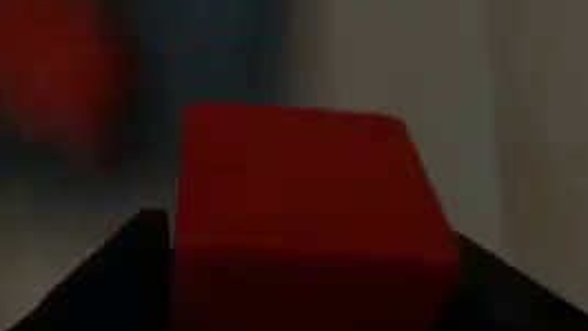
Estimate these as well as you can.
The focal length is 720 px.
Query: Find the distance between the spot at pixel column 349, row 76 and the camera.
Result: 20.6 cm
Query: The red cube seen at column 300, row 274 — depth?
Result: 8.0 cm
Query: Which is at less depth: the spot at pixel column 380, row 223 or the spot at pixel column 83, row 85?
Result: The spot at pixel column 380, row 223
